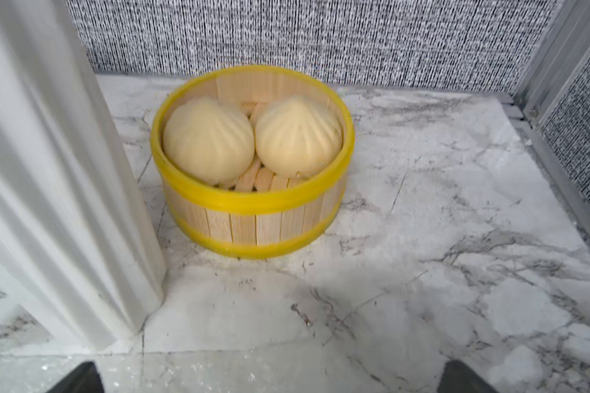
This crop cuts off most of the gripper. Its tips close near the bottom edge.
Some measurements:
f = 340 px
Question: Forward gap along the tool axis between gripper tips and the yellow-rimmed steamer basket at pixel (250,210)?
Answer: around 133 mm

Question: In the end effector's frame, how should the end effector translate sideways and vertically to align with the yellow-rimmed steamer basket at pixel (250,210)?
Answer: 16 mm left; 24 mm down

